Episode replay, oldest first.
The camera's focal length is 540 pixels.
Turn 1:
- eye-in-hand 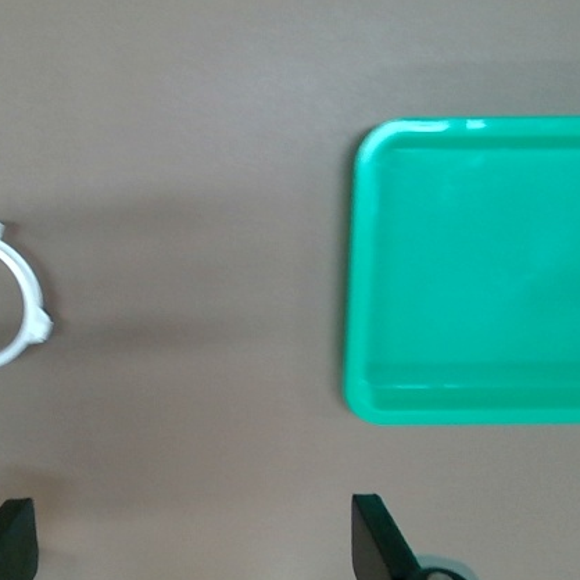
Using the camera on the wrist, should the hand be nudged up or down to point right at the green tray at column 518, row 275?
up
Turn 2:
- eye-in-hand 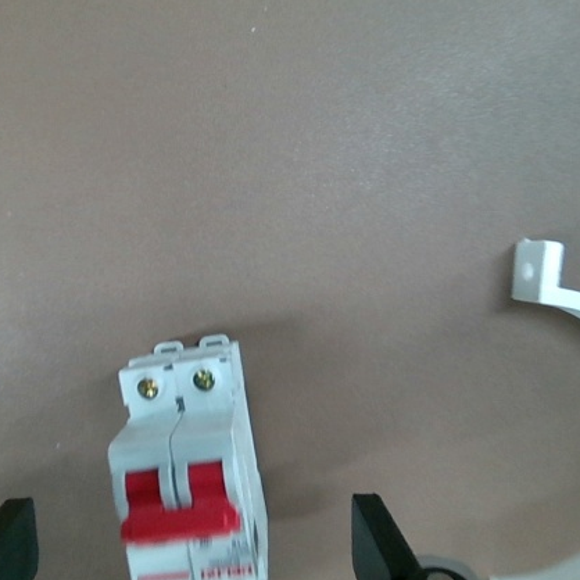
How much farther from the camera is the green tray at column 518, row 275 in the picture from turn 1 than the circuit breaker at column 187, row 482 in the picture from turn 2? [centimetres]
32.8 cm
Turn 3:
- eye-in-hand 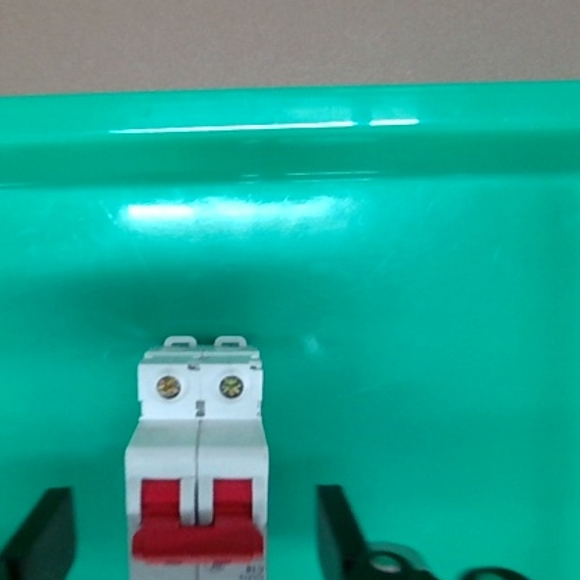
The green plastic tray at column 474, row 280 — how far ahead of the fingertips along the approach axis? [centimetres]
3.4 cm
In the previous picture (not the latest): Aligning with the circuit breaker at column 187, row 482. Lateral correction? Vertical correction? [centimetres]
0.0 cm left, then 1.6 cm up
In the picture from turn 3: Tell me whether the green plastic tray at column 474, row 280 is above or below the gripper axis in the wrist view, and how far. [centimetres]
6.7 cm up
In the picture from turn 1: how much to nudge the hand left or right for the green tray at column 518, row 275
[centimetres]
26.8 cm right
